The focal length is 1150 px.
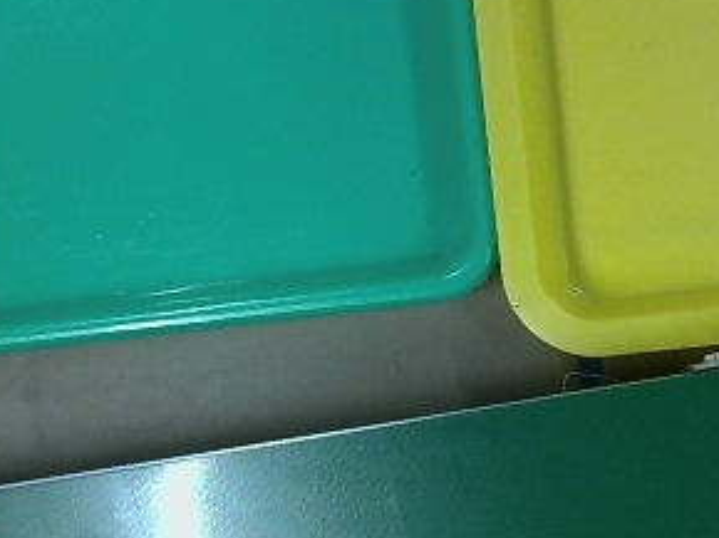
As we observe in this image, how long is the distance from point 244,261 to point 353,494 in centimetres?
12.9

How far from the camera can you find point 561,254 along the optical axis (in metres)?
0.462

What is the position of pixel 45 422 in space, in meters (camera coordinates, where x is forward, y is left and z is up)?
(0.522, 0.135, -0.068)

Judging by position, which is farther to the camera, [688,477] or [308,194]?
[308,194]

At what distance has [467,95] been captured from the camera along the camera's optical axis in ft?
1.537

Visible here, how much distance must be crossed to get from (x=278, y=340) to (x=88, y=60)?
0.146m

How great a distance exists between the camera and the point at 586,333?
0.438m

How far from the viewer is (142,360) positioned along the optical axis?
0.513m

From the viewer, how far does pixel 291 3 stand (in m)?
0.507

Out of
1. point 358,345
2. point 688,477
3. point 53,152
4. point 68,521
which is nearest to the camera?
point 688,477

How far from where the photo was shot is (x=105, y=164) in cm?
52.1

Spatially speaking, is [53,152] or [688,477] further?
[53,152]

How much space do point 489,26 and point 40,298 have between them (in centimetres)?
22.6

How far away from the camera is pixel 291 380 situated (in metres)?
0.497

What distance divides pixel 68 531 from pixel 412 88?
0.222 meters

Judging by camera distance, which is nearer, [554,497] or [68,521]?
[554,497]

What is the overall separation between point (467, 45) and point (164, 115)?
0.444ft

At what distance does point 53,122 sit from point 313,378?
0.158 m

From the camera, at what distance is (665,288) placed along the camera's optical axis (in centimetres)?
46.0

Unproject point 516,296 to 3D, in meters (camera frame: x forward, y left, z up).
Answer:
(0.445, -0.061, -0.010)

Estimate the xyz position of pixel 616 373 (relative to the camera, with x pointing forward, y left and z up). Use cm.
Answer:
(46.2, -10.4, -4.2)

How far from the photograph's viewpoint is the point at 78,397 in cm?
51.9

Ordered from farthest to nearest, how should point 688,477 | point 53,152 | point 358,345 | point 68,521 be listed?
1. point 53,152
2. point 358,345
3. point 68,521
4. point 688,477
